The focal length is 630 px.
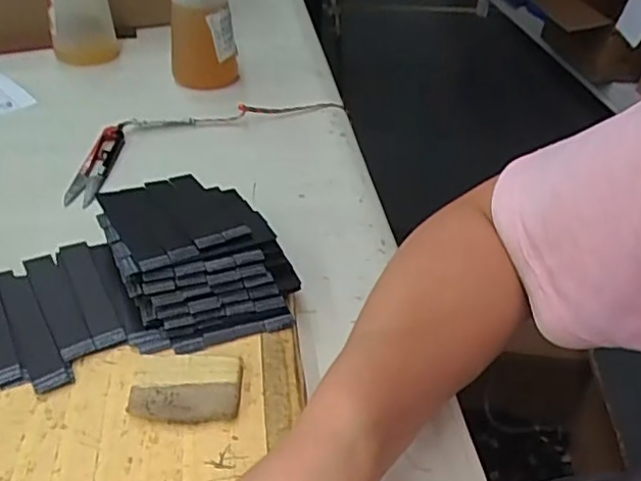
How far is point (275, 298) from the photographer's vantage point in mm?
369

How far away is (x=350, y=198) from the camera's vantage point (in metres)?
0.492

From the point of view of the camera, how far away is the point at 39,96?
2.053 feet

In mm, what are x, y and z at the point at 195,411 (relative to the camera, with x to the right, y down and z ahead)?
(-61, 83, 309)

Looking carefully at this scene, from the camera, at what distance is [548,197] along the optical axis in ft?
1.088

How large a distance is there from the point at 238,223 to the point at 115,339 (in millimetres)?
100

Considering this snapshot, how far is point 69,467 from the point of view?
29.0 centimetres

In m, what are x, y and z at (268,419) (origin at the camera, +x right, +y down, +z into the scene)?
(-0.025, 0.088, 0.313)

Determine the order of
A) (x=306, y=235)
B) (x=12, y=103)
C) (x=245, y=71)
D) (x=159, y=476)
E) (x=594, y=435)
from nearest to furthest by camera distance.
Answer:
(x=159, y=476) < (x=306, y=235) < (x=12, y=103) < (x=245, y=71) < (x=594, y=435)

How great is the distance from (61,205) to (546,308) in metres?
0.353

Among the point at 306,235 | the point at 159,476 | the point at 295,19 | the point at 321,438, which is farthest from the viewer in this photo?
the point at 295,19

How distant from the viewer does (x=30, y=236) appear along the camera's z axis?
1.488 feet

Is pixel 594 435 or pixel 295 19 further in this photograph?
pixel 594 435

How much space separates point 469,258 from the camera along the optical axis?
34.8 cm

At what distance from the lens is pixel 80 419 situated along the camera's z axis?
31.1cm

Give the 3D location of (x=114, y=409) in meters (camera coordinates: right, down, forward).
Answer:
(-0.102, 0.084, 0.314)

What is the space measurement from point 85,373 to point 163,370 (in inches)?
1.71

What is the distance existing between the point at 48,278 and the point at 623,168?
1.058 feet

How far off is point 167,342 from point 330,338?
95 mm

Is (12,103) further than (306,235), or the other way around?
(12,103)

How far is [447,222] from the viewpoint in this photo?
1.240 feet

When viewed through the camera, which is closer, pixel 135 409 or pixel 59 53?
pixel 135 409

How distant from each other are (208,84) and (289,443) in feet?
1.732
